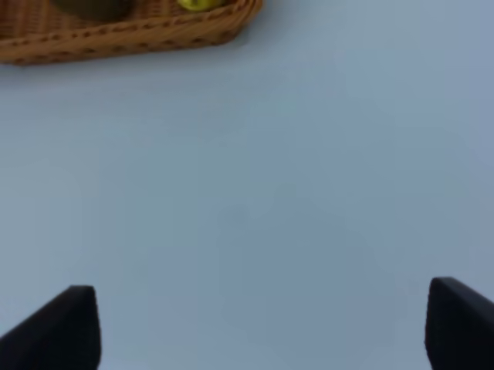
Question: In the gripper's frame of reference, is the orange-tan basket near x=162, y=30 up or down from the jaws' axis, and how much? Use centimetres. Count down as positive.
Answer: -4.4

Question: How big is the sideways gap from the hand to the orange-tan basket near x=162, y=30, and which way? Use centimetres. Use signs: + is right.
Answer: -5.9

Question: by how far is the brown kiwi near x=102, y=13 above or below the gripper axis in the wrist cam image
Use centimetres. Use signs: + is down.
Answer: -5.3

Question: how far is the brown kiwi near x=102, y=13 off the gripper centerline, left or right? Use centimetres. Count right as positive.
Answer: -11.6

